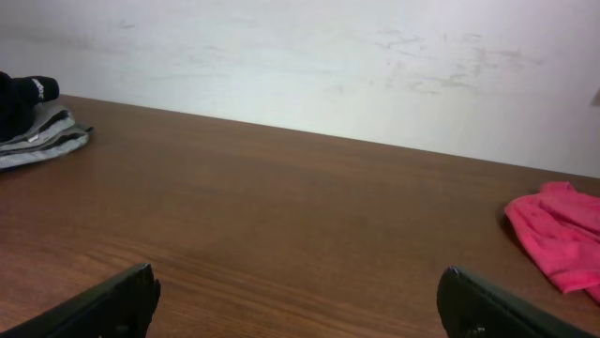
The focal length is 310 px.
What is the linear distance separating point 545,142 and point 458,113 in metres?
0.160

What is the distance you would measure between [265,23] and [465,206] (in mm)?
456

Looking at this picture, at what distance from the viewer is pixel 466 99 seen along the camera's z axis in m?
0.539

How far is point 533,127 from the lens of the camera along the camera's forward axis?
53.5cm

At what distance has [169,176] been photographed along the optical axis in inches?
17.98

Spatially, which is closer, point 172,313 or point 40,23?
point 172,313

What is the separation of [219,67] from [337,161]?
31.1cm

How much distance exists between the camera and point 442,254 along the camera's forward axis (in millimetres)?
349

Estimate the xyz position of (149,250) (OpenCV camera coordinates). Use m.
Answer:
(-0.160, 0.089, 0.328)

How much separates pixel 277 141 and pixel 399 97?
0.244m

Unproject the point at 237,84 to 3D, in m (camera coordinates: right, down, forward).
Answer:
(-0.123, -0.171, 0.626)

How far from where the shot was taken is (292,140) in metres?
0.596

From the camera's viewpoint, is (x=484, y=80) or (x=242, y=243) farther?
(x=484, y=80)

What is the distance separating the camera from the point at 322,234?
1.207 ft

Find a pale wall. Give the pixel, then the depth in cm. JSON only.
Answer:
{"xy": [301, 65], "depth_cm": 57.8}

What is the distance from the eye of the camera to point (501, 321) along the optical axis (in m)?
0.067

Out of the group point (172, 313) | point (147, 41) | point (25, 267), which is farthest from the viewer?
point (147, 41)

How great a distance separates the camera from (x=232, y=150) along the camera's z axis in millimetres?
544
